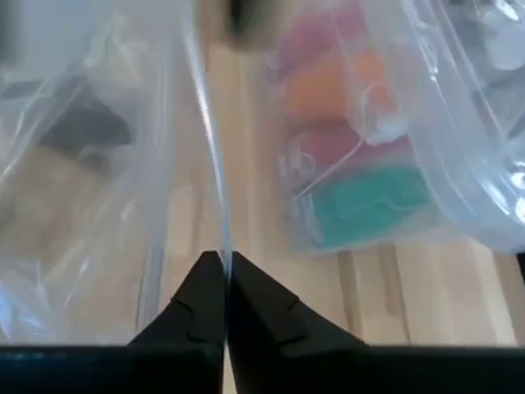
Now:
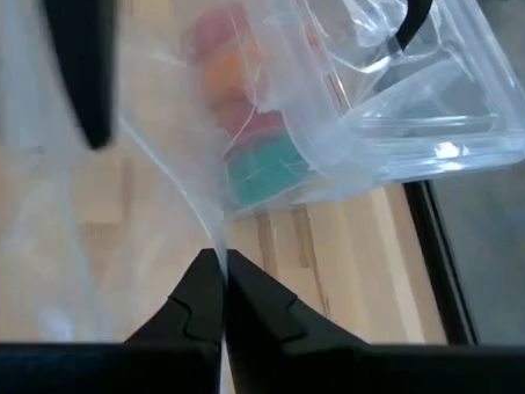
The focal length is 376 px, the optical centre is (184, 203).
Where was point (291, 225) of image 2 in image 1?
[377, 266]
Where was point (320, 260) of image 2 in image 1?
[409, 308]
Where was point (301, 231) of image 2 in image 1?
[389, 273]
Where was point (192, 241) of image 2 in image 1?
hidden
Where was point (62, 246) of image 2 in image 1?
[130, 278]
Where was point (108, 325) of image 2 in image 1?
hidden
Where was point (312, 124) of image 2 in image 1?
[455, 173]
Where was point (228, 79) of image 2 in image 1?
[320, 101]
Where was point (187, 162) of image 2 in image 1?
[265, 190]
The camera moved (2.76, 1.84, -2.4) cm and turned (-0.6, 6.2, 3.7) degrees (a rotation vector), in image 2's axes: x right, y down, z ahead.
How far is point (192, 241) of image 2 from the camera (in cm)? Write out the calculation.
Match in image 1: hidden, so can't triangulate
Estimated depth ≈ 29.3 cm
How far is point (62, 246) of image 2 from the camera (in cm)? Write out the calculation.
Match in image 1: (130, 278)
Lens distortion: small
Without the rotation = (130, 278) rotated by (0.6, -6.2, -3.7) degrees = (93, 280)
Parallax in y = 280 - 246 = 34 px
Pixels from centre = 280 - 203 = 77 px
Depth = (focal length · move down - pixels from centre · move ahead) / parallax = (376 · 1.84 - 77 · (-2.4)) / 34 = (691.84 - (-184.8)) / 34 = 876.64 / 34 = 25.8 cm
